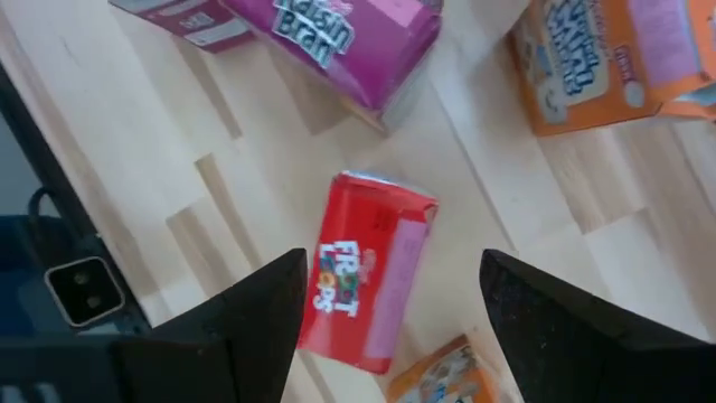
Across the image, toward the red cereal box seen at [382, 212], which way does the orange box seen at [615, 56] need to go? Left or right?
Left.
In the photo, compared with the red cereal box seen at [382, 212], is the orange box seen at [615, 56] down or up?
Up.
Is it true that advancing the gripper 0.02 m would make its fingertips undershoot the orange box seen at [615, 56]? (yes/no)
Yes.
